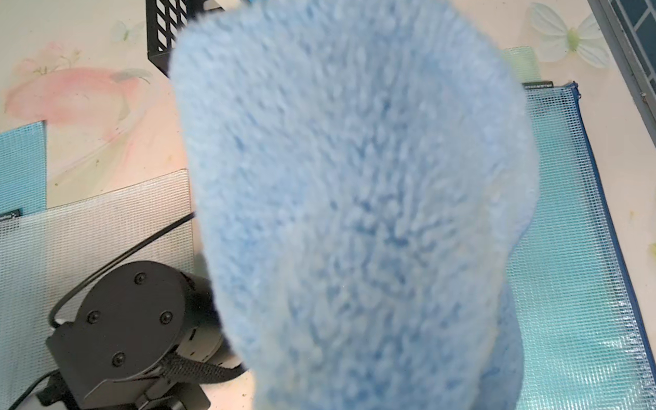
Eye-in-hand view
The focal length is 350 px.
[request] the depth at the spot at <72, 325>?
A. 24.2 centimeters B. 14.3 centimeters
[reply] A
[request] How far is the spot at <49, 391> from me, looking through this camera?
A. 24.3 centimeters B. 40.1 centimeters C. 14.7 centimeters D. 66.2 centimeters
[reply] A
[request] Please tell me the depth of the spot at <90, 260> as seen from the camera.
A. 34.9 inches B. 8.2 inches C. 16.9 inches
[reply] C
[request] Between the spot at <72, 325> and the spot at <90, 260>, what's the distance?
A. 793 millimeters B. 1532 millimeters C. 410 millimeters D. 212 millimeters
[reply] D
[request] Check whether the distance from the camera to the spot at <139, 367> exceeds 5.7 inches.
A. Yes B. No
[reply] A
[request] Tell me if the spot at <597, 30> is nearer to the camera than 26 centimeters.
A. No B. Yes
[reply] A
